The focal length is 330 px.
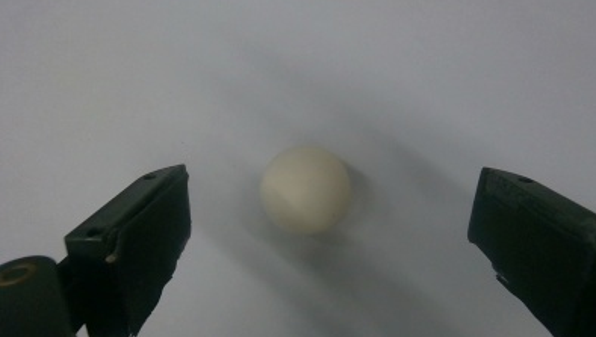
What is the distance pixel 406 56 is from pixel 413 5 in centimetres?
3.9

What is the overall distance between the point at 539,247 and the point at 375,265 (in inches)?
3.90

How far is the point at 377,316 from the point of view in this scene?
6.13 inches

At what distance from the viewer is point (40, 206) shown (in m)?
0.172

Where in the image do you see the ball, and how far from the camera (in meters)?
(306,189), 0.135 meters

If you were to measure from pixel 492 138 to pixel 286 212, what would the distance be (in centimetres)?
12.4

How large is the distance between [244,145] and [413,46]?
0.118 meters

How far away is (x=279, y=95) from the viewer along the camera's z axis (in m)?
0.189

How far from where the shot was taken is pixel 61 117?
18.7 cm

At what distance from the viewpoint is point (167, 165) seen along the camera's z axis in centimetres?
17.8

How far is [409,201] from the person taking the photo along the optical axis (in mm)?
171

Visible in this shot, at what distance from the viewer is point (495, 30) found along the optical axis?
0.656 feet

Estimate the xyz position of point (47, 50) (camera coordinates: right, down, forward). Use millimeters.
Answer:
(-155, -73, 200)

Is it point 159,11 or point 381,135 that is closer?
point 381,135

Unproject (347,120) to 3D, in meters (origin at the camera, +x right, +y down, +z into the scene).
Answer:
(0.027, -0.027, 0.184)

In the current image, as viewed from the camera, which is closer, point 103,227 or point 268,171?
point 103,227

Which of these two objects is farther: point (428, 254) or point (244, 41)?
point (244, 41)

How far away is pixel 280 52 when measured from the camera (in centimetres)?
19.8
